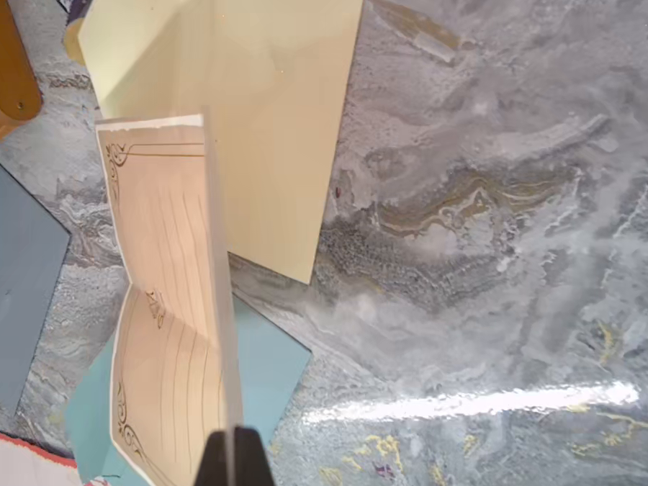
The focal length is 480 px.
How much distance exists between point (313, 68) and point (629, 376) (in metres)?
0.193

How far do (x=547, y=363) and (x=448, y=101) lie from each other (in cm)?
12.3

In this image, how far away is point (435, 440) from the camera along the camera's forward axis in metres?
0.291

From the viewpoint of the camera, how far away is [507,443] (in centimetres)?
27.7

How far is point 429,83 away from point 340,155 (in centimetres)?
5.5

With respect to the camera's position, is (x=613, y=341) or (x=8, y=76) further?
(x=8, y=76)

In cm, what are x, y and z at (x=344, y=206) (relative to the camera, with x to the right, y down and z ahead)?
(0.9, -2.0, 27.1)

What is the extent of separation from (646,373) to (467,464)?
0.310 feet

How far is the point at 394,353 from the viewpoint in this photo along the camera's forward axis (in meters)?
0.286

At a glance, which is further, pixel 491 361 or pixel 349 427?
pixel 349 427

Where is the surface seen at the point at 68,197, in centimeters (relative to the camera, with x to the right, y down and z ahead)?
(-19.8, -3.2, 34.4)

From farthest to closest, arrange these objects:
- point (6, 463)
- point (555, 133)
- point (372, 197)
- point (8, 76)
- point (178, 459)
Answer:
point (6, 463)
point (8, 76)
point (372, 197)
point (555, 133)
point (178, 459)

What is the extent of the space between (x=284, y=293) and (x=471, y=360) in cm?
10.3

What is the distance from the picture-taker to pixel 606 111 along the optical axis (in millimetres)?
221

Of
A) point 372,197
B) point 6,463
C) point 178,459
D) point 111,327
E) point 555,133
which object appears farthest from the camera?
point 6,463

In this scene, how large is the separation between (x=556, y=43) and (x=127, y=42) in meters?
0.216

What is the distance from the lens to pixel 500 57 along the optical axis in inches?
8.91

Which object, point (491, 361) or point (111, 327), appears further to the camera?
point (111, 327)

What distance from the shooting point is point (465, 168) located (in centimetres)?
24.5

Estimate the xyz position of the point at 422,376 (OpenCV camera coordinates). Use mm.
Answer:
(49, 64, 284)

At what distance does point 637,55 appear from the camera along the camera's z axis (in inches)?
8.35

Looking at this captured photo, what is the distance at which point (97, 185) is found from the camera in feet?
1.083

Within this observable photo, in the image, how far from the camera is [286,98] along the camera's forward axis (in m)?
0.263
